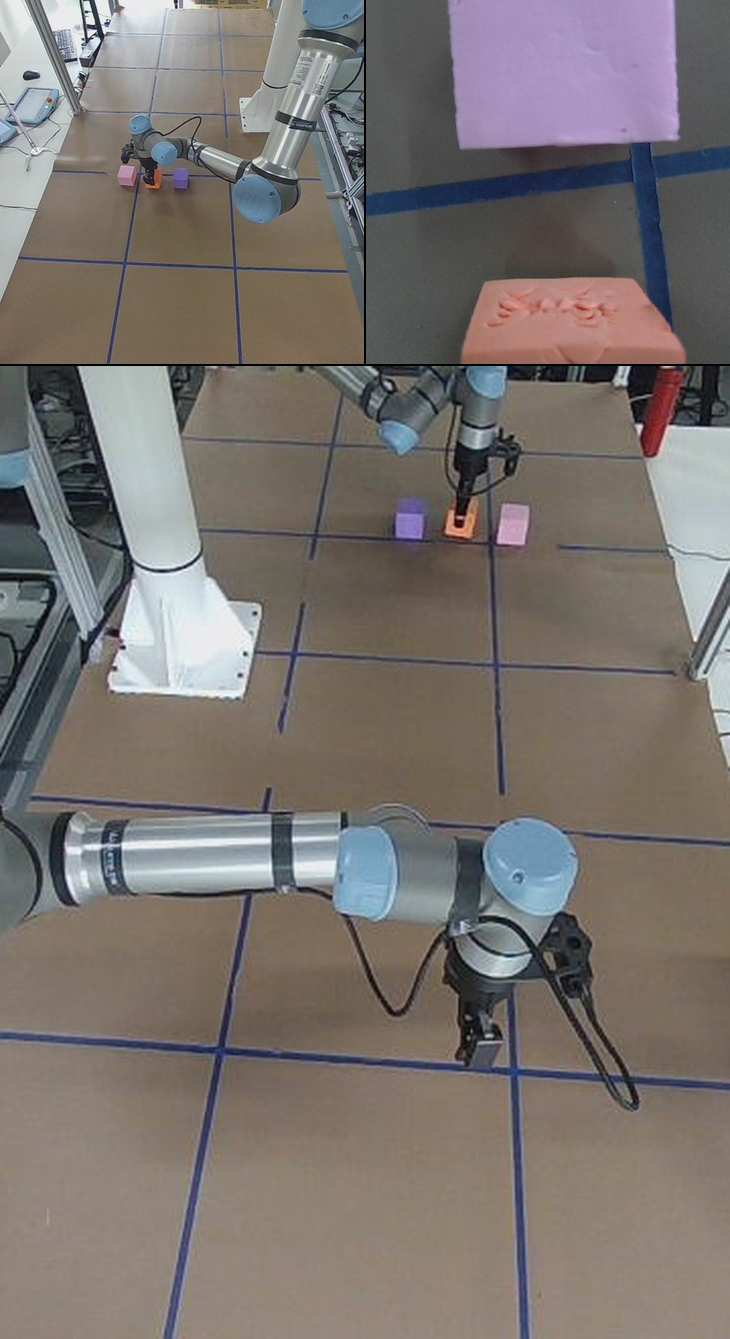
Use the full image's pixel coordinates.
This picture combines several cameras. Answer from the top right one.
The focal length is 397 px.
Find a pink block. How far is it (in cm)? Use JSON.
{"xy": [563, 48], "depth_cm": 11.2}
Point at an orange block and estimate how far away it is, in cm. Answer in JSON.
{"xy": [571, 330], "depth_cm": 12.2}
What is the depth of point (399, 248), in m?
0.175
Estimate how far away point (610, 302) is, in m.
0.138
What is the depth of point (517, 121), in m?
0.113
